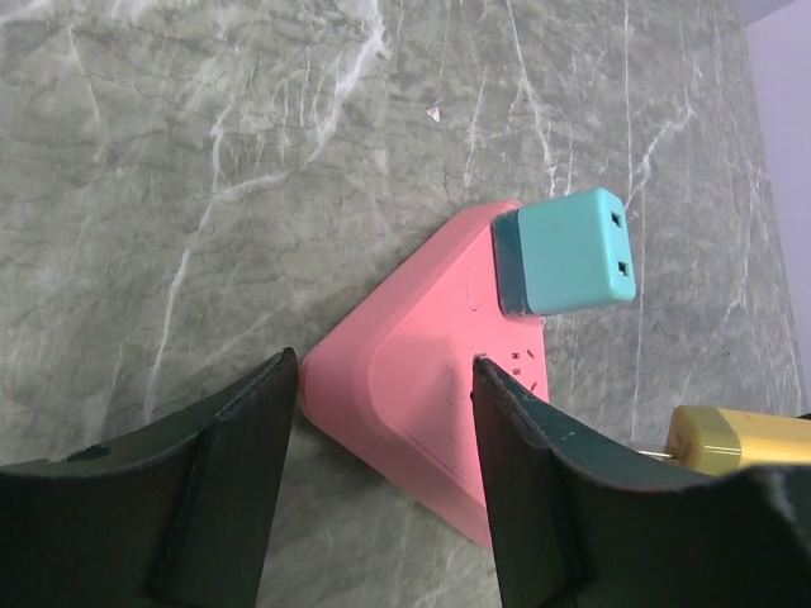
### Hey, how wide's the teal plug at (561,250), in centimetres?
Approx. 4.7 centimetres

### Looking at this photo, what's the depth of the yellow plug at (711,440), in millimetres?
Approx. 156 millimetres

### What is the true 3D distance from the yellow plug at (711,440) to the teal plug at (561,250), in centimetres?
Approx. 7.7 centimetres

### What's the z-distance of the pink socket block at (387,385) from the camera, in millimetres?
Approx. 138 millimetres

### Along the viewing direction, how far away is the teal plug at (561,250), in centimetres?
Approx. 17.5 centimetres

